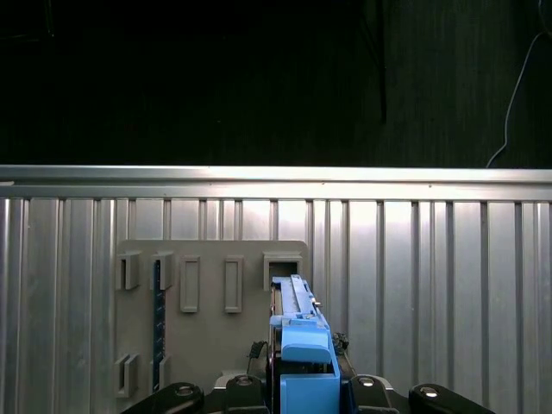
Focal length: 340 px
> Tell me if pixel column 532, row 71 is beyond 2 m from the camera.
no
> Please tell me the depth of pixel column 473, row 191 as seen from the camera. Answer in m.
0.382 m
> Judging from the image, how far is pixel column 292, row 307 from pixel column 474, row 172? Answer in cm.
30.8 cm
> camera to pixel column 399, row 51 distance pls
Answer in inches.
45.2 in
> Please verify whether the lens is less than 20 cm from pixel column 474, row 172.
no
